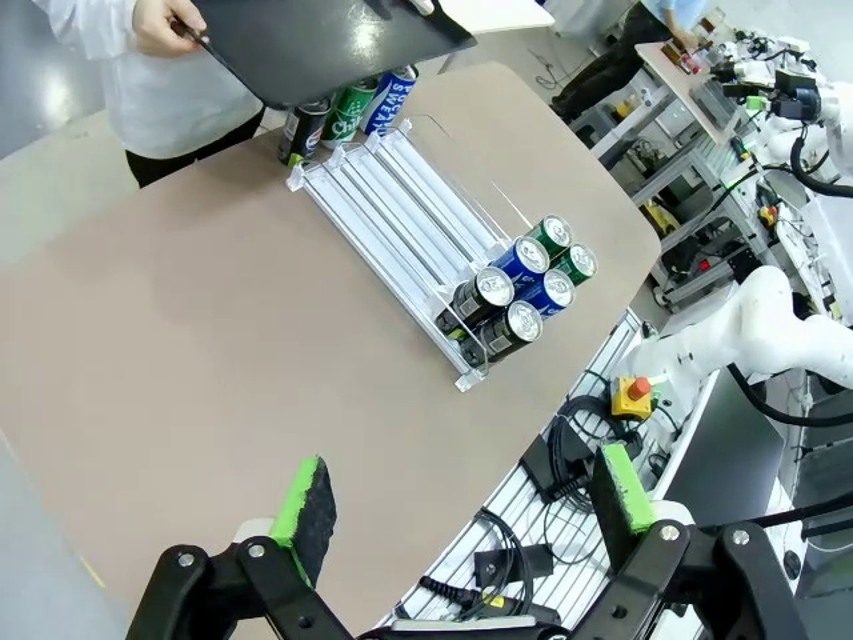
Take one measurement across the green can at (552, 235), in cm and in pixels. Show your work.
True size ≈ 5.0 cm
Edges: (540, 222), (566, 249)
Apparent size = sqrt((566 - 540)^2 + (249 - 222)^2) = 37 px
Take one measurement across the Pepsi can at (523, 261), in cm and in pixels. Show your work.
True size ≈ 5.3 cm
Edges: (510, 248), (539, 278)
Apparent size = sqrt((539 - 510)^2 + (278 - 248)^2) = 42 px
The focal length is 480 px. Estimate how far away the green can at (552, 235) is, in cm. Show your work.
Depth = focal length * true size / apparent size = 480 * 5.0 / 37 = 64.9 cm
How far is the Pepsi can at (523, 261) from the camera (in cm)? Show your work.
Depth = focal length * true size / apparent size = 480 * 5.3 / 42 = 60.6 cm
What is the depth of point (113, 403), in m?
0.440
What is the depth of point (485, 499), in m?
0.595
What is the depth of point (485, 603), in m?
0.653
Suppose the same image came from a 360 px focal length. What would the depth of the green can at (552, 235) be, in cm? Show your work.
Depth = focal length * true size / apparent size = 360 * 5.0 / 37 = 48.6 cm
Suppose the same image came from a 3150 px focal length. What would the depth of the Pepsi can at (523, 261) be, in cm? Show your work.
Depth = focal length * true size / apparent size = 3150 * 5.3 / 42 = 397.5 cm
